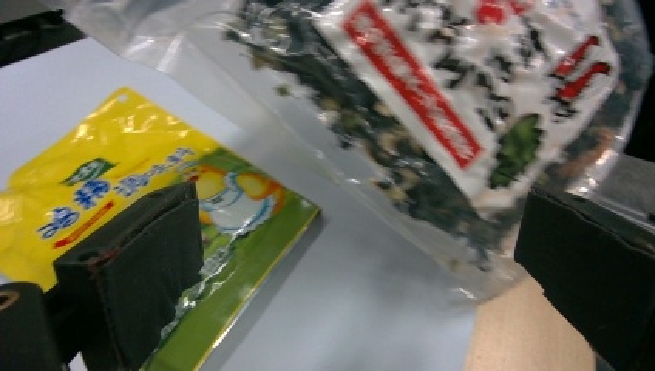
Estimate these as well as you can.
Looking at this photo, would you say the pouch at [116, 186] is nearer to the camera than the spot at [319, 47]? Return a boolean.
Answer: false
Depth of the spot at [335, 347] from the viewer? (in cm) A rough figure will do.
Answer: Depth: 18 centimeters.
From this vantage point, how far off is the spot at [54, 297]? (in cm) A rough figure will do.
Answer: Around 6 centimeters.
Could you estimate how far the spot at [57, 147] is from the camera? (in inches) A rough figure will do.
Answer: About 10 inches from the camera.
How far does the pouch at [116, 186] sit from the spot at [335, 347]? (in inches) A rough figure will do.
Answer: About 7 inches, straight-line.
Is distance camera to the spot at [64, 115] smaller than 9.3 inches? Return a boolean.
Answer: false
